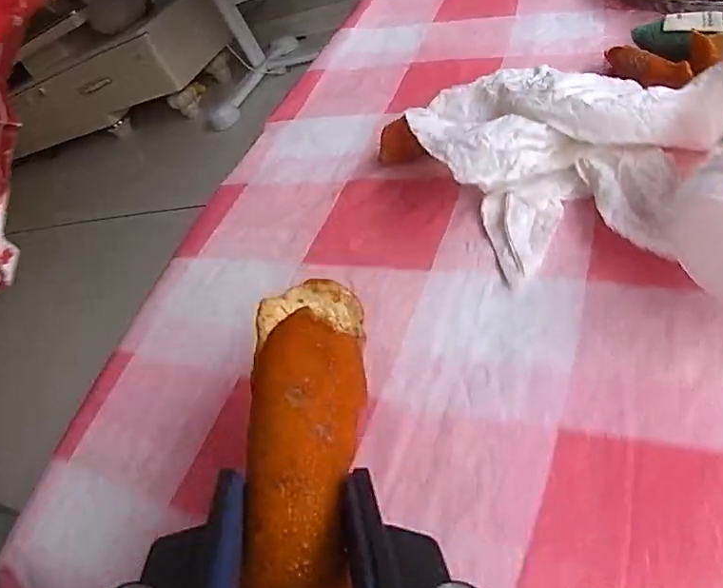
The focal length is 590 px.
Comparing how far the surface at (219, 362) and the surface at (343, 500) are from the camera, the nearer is the surface at (343, 500).
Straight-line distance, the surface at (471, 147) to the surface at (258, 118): 123.7 cm.
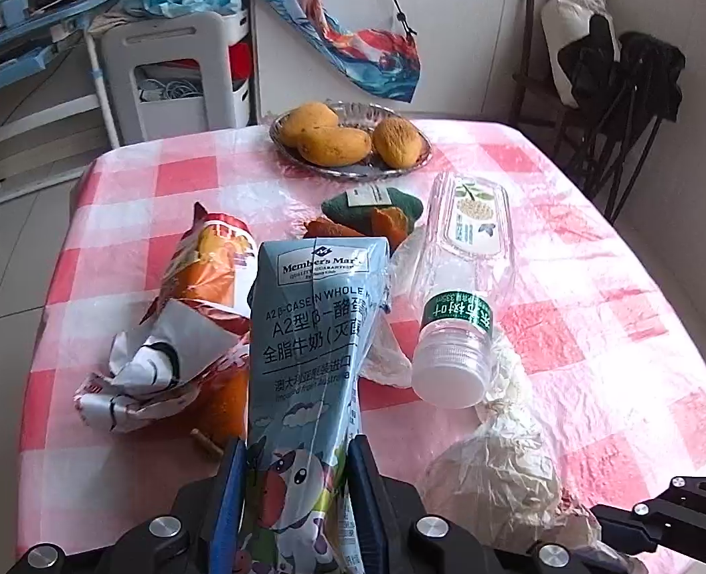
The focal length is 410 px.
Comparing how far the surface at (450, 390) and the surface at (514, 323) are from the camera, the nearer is the surface at (450, 390).
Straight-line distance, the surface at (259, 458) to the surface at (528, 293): 24.6 cm.
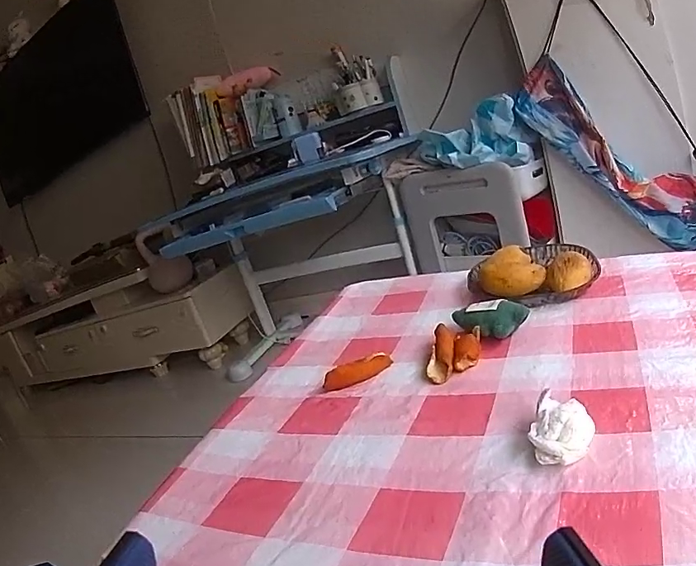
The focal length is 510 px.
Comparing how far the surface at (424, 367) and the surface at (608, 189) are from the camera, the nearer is the surface at (424, 367).
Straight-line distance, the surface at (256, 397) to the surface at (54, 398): 219.5 cm.
